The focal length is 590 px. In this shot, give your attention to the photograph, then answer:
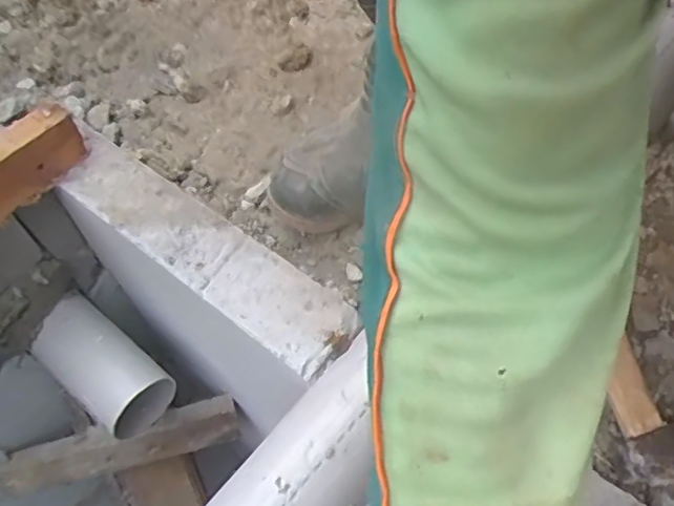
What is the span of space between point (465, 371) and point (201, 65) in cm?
58.8

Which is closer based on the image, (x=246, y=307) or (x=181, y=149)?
(x=246, y=307)

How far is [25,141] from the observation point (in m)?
0.566

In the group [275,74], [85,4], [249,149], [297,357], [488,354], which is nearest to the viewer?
[488,354]

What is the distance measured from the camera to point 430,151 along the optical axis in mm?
204

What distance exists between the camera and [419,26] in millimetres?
191

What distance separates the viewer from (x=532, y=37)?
172 mm

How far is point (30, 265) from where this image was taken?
25.74 inches

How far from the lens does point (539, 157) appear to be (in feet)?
0.607

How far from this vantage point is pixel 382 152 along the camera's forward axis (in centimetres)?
22.3

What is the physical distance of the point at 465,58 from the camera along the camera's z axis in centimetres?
18.1

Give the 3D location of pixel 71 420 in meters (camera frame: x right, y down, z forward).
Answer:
(-0.359, 0.226, 0.802)

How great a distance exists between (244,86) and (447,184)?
1.662 ft

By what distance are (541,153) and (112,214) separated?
48.3cm

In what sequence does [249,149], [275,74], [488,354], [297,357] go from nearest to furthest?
[488,354] → [297,357] → [249,149] → [275,74]

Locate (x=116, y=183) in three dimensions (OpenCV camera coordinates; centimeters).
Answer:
(-22.1, -7.0, 59.3)

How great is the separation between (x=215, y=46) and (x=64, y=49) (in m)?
0.181

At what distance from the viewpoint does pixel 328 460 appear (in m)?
0.413

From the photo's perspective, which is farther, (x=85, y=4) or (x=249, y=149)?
(x=85, y=4)

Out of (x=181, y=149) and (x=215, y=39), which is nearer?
(x=181, y=149)

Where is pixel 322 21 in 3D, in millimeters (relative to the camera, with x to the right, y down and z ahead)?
(-17, -277, 710)

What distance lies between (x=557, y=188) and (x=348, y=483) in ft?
0.967

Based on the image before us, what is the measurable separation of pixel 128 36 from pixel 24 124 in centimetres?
20.2
